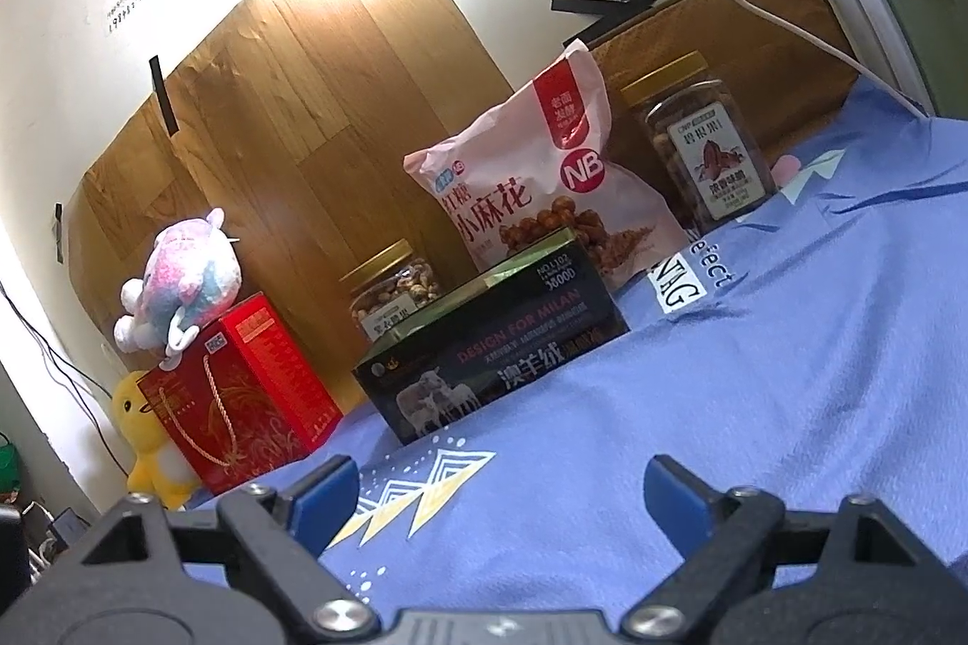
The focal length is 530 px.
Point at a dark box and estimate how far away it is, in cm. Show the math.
Pixel: (539, 308)
Opposite edges: (371, 401), (599, 277)
Size in the image = sqrt((599 - 371)**2 + (401 - 277)**2) = 260 px
Real size ~ 20.2 cm
Depth = focal length * real size / size in the image = 530 * 20.2 / 260 = 41.2 cm
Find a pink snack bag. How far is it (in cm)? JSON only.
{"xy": [526, 170], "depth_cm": 50.4}
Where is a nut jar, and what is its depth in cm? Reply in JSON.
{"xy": [689, 115], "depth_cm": 43.3}
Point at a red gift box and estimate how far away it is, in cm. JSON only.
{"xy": [241, 406], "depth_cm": 58.2}
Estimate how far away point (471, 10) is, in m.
0.522
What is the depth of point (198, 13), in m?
0.535
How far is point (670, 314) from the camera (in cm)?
34.5
